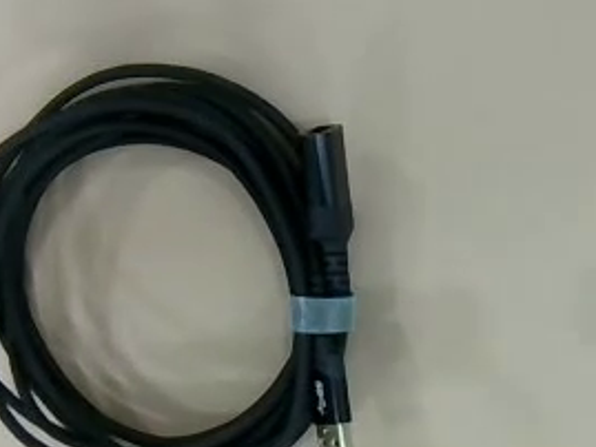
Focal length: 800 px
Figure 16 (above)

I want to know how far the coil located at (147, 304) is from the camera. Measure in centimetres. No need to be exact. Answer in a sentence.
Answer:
Measured from the camera, the coil located at (147, 304) is 27 cm away.
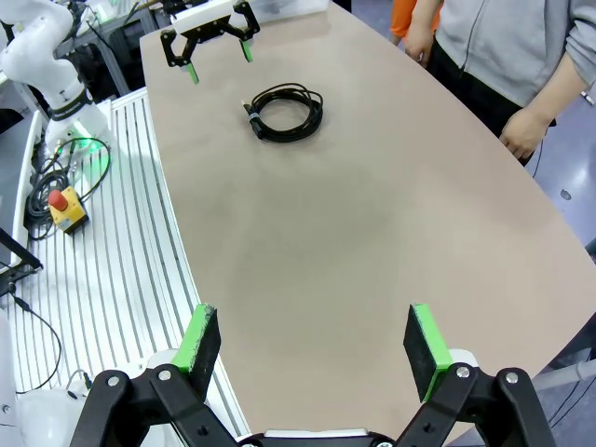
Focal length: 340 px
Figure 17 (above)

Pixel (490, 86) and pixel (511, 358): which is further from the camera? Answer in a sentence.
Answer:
Between pixel (490, 86) and pixel (511, 358), the greater distance from the camera belongs to pixel (490, 86).
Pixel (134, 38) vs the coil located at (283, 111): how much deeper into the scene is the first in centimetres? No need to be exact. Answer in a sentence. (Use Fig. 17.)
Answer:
Relative to the coil located at (283, 111), pixel (134, 38) is further back by 143 cm.
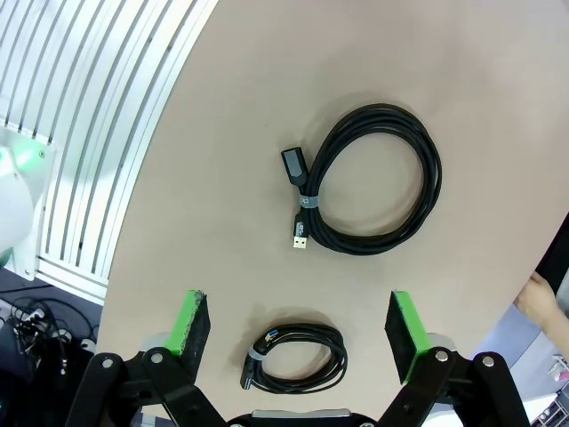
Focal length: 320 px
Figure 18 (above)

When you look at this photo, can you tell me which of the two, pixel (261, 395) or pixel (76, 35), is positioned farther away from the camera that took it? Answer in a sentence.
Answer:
Measured from the camera, the farther of pixel (261, 395) and pixel (76, 35) is pixel (261, 395).
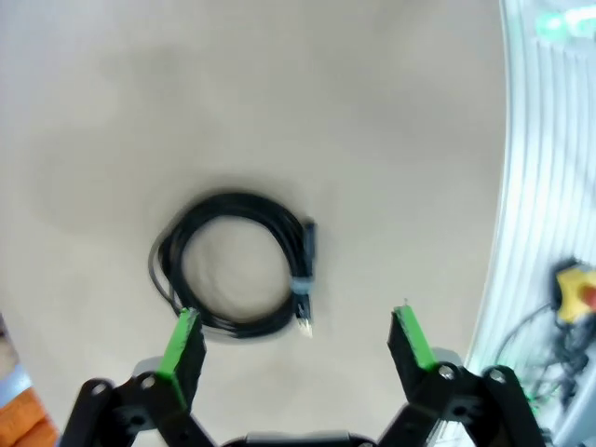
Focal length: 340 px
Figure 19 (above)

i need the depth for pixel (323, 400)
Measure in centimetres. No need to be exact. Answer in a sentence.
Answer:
The photo places pixel (323, 400) at a depth of 34 cm.
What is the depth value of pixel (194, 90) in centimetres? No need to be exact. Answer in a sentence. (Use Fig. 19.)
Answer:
The depth at pixel (194, 90) is 25 cm.
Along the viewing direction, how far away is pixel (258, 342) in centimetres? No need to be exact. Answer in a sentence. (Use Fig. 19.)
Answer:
The distance from the camera to pixel (258, 342) comes out to 32 cm.
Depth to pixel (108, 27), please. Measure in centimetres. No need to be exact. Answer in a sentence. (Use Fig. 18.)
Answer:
The depth at pixel (108, 27) is 31 cm.
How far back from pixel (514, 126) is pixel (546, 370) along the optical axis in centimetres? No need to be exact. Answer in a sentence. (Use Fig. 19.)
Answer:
From the camera, pixel (546, 370) is more distant than pixel (514, 126) by 9 cm.
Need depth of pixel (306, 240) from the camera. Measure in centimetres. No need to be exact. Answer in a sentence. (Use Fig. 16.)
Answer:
The range from the camera to pixel (306, 240) is 24 cm.
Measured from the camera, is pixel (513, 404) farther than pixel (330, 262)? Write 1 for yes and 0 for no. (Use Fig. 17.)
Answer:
0
